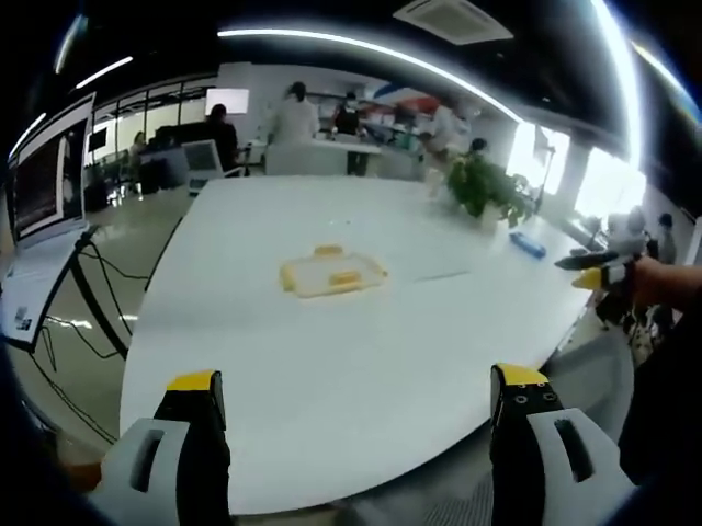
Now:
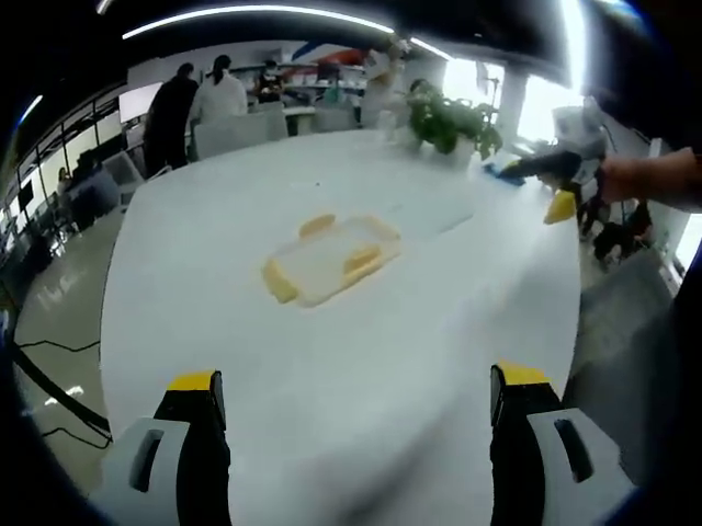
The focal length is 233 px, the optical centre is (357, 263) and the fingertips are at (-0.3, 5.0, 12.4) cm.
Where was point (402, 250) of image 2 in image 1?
[384, 283]
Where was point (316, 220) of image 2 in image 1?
[328, 247]
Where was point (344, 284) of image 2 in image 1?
[328, 291]
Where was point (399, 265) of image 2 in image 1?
[376, 293]
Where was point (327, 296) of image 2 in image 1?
[313, 295]
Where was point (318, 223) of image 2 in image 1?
[329, 249]
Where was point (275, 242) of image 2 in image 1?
[295, 253]
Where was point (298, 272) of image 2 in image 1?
[302, 276]
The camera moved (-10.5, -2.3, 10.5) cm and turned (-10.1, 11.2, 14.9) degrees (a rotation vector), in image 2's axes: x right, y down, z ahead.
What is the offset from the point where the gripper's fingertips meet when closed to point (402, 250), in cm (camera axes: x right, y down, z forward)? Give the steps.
Same point in image 1: (384, 283)
Lens distortion: small
Without the rotation = (384, 283) rotated by (10.1, -11.2, -14.9) degrees = (338, 240)
Parallax in x = 338 − 402 = -64 px
Pixels from centre = 338 − 357 = -19 px
Depth = (focal length × move right − pixels from centre × move ahead) ÷ parallax = (233 × (-10.5) − (-19) × 10.5) ÷ (-64) = (-2446.5 − (-199.5)) ÷ (-64) = -2247 ÷ (-64) = 35.1 cm
Right of the camera = (x − centre x) × depth ÷ focal length = (402 − 357) × 35.1 ÷ 233 = 6.8 cm
Down from the camera = (y − centre y) × depth ÷ focal length = (250 − 263) × 35.1 ÷ 233 = -2.0 cm
Offset = (right, down, depth) − fingertips = (6.8, -2.0, 35.1) − (-0.3, 5.0, 12.4) = (7.1, -7.0, 22.7) cm
Between the fingers? no
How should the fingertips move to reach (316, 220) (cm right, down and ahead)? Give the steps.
Same point in image 1: (328, 247)
Lens distortion: small
Without the rotation = (328, 247) rotated by (10.1, -11.2, -14.9) degrees = (270, 218)
Parallax in x = 270 − 316 = -46 px
Pixels from centre = 270 − 357 = -87 px
Depth = (focal length × move right − pixels from centre × move ahead) ÷ parallax = (233 × (-10.5) − (-87) × 10.5) ÷ (-46) = (-2446.5 − (-913.5)) ÷ (-46) = -1533 ÷ (-46) = 33.3 cm
Right of the camera ≈ -6.1 cm
Down from the camera ≈ -6.2 cm
Offset = (right, down, depth) − fingertips = (-6.1, -6.2, 33.3) − (-0.3, 5.0, 12.4) = (-5.8, -11.2, 20.9) cm
Between the fingers? no
